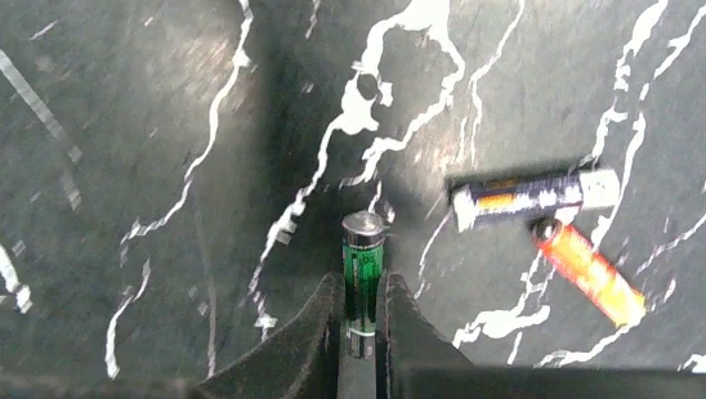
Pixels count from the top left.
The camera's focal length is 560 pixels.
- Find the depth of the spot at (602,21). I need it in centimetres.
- about 12.6 centimetres
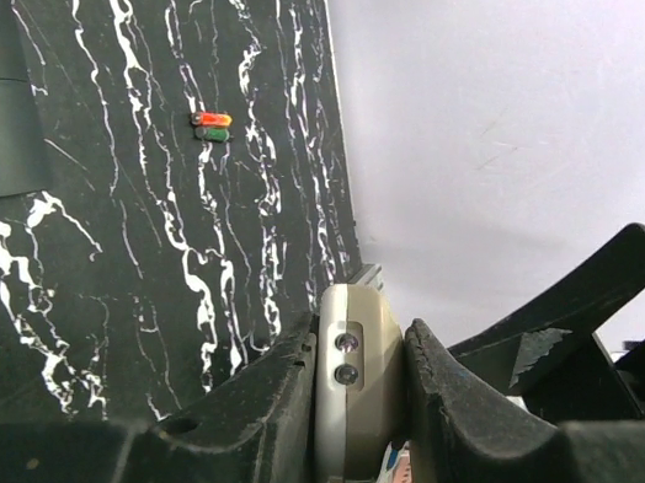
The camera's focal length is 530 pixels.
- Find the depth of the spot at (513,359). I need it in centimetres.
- about 21.7 centimetres
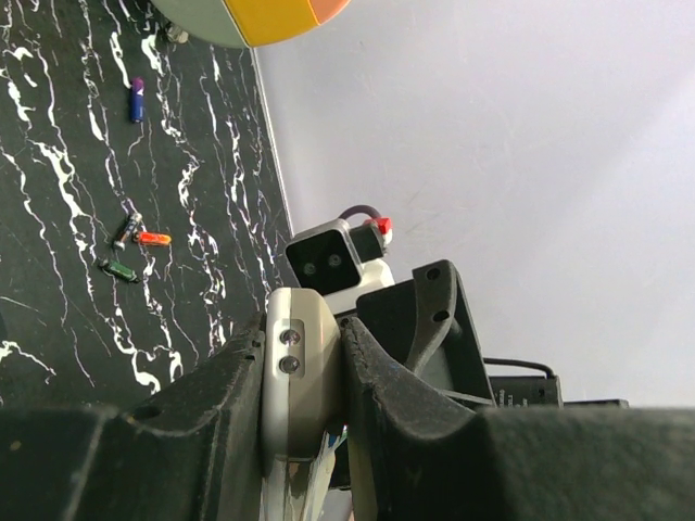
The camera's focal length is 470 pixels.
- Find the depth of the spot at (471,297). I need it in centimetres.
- about 78.0 centimetres
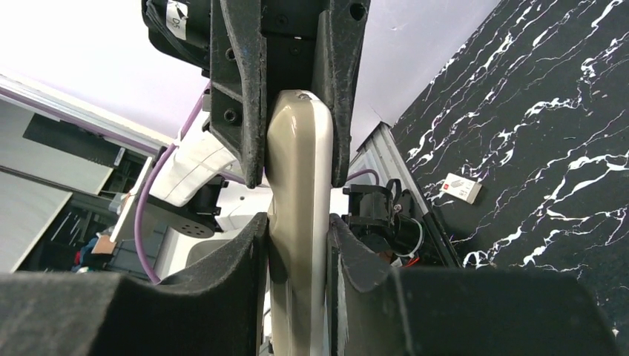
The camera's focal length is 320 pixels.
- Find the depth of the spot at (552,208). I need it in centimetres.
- about 37.2 centimetres
